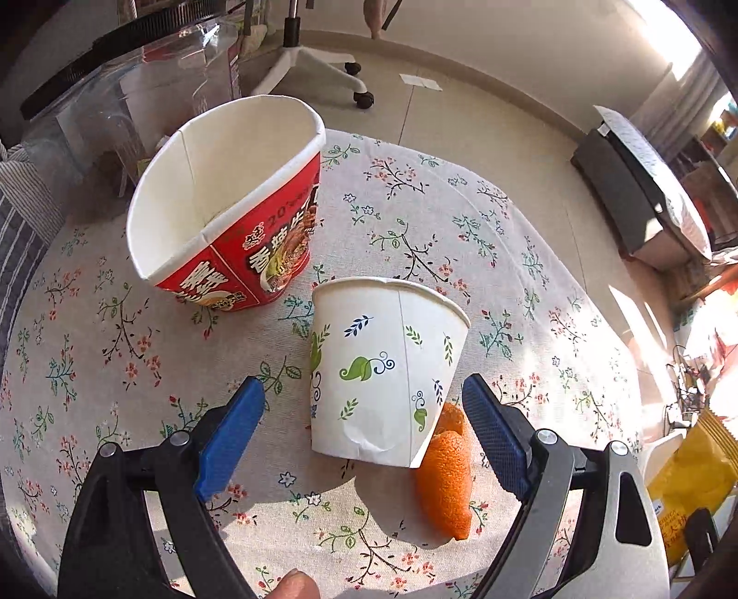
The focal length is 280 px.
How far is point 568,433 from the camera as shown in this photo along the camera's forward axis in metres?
0.161

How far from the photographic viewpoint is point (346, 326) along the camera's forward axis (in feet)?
0.401

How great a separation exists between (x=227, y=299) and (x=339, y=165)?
153 mm

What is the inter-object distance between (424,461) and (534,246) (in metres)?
0.235

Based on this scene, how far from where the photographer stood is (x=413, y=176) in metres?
0.231

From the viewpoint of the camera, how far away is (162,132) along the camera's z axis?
130 mm

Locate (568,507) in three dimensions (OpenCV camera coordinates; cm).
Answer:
(15.9, 15.8, 13.4)

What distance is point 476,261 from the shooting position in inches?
8.18

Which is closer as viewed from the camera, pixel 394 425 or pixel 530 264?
pixel 394 425

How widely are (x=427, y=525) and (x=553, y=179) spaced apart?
108.0 cm

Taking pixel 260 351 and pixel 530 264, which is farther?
pixel 530 264

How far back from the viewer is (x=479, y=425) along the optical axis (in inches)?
3.71

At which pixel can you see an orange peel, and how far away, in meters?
(445, 479), 0.122 meters

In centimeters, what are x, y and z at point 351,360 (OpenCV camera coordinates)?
(-0.5, 2.3, 11.6)

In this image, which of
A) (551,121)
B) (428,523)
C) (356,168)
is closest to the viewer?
(428,523)

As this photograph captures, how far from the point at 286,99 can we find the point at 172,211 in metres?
0.091

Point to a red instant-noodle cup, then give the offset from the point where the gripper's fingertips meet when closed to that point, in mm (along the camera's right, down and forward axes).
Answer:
(230, 217), offset (-45, -65, -45)

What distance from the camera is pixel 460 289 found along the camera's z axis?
0.194 meters

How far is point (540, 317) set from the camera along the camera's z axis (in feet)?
0.701
